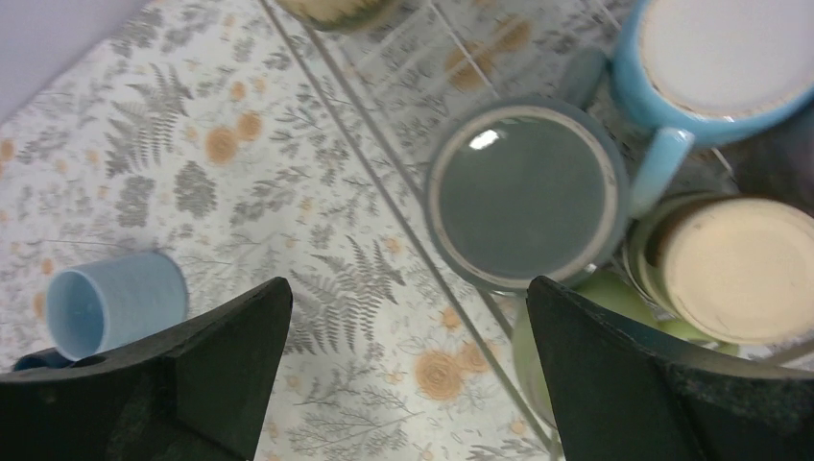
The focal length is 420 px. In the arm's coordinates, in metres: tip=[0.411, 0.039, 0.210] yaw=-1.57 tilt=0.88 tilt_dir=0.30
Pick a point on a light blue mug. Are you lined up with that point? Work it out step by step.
Light blue mug: at (114, 298)
Spot straight below the gripper: (456, 263)
Offset right in the picture ~ -0.340 m
Offset up in the picture ~ -0.052 m
Picture right, in the arm's axes = (cos(yaw), sin(yaw)) = (cos(-1.57), sin(-1.57)) = (0.001, -1.000)
Picture up, in the arm's axes = (-sin(yaw), cos(yaw)) = (1.000, 0.001)
Move = offset right * picture right + offset up * picture up = -0.340 * (0.001, -1.000) + (-0.052) * (1.000, 0.001) = (-0.052, 0.340) m
Goal = tip + move = (0.411, 0.039) + (-0.052, 0.340) = (0.359, 0.379) m
Length of the move = sqrt((-0.052)**2 + 0.340**2) = 0.344 m
Lined up (within 0.02 m)? 0.344 >= 0.02, so no
